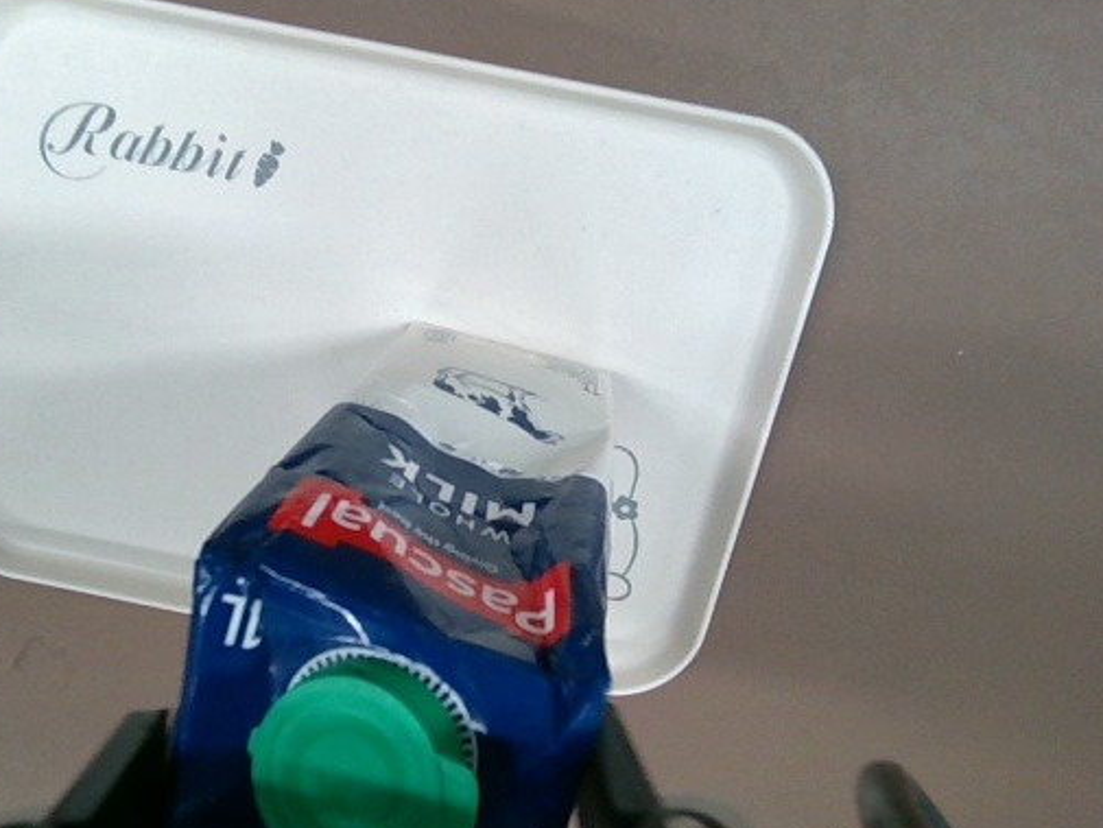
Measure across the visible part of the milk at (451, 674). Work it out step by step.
Physical span ≈ 6.6 cm
Edges: (191, 618), (606, 708)
Span in pixels = √((606 − 191)² + (708 − 618)²) = 425 px
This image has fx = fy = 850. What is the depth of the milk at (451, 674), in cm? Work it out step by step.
Depth = focal length × physical span ÷ span in pixels = 850 × 6.6 ÷ 425 = 13.2 cm
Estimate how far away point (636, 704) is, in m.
0.347
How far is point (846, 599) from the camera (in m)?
0.329
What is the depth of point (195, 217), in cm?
30.1
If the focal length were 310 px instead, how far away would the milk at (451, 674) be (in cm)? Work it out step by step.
Depth = focal length × physical span ÷ span in pixels = 310 × 6.6 ÷ 425 = 4.8 cm
